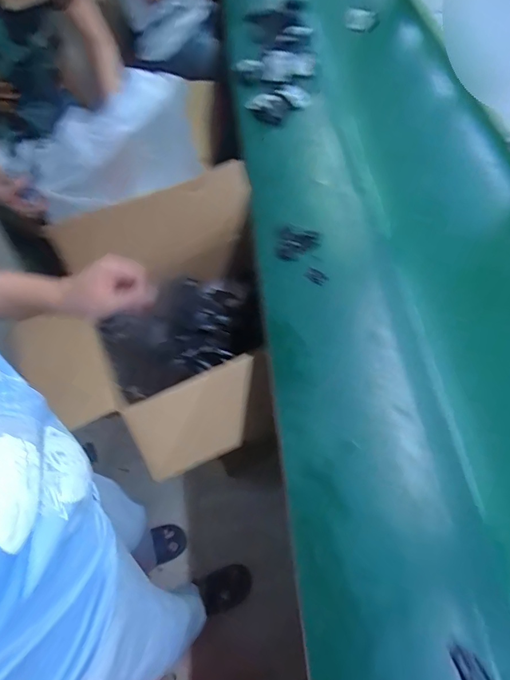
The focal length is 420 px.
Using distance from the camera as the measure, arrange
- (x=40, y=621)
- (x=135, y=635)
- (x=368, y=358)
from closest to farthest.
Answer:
1. (x=40, y=621)
2. (x=135, y=635)
3. (x=368, y=358)

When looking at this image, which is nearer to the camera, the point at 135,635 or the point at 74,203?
the point at 135,635

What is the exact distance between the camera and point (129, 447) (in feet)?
4.321

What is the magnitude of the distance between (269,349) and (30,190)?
1.922 feet

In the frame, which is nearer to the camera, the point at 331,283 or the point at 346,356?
the point at 346,356

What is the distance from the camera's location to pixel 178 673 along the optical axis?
42.02 inches

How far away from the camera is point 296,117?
1.319 m

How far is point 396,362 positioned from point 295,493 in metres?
0.314

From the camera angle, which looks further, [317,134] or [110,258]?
[317,134]

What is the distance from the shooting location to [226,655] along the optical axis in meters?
1.066

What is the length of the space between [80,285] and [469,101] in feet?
4.251

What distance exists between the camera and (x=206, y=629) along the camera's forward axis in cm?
111.4

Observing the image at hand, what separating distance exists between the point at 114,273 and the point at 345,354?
17.92 inches

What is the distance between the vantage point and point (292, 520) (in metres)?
0.659

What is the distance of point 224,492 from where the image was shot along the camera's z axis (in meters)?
1.262

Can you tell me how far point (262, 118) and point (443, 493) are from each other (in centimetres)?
116.8

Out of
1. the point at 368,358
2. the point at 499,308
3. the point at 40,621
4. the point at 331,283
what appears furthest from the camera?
the point at 499,308

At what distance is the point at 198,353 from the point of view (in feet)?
3.414

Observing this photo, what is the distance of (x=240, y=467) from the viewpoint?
1260mm

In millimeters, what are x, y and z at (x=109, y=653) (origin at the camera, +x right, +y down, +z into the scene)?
(-163, 351, 451)

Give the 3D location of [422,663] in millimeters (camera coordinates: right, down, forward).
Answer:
(225, 435, 536)

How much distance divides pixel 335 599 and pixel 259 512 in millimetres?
653

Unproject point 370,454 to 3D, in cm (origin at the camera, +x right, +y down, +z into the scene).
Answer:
(19.5, 19.4, 69.3)
